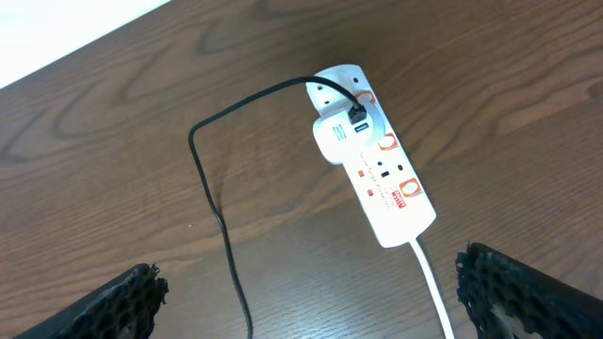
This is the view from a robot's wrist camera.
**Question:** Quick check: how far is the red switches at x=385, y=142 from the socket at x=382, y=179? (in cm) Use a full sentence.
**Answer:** A straight line from the red switches at x=385, y=142 to the socket at x=382, y=179 would be 4 centimeters long.

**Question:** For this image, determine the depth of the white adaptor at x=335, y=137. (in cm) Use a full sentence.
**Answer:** The estimated depth of the white adaptor at x=335, y=137 from the camera is 30 centimeters.

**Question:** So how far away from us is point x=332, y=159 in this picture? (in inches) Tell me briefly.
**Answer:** The range from the camera to point x=332, y=159 is 12 inches.

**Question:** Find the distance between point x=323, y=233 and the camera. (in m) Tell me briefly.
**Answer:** The distance from the camera to point x=323, y=233 is 0.35 meters.

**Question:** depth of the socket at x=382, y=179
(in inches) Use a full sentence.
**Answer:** The range from the camera to the socket at x=382, y=179 is 13 inches.

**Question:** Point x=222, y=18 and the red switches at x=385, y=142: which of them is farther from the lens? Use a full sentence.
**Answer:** Of point x=222, y=18 and the red switches at x=385, y=142, the camera is farther from point x=222, y=18.

